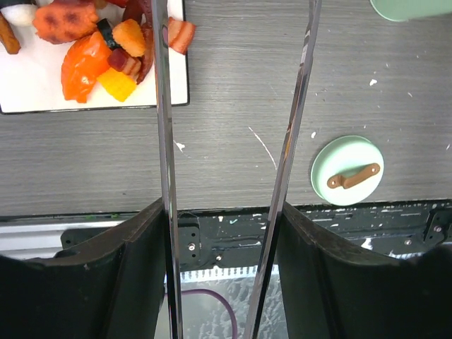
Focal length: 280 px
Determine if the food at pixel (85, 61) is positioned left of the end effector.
Yes

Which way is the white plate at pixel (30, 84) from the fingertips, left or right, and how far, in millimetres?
216 mm to the left, approximately.

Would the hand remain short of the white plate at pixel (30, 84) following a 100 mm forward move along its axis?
Yes

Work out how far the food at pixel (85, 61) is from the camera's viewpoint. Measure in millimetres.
Around 286 mm.

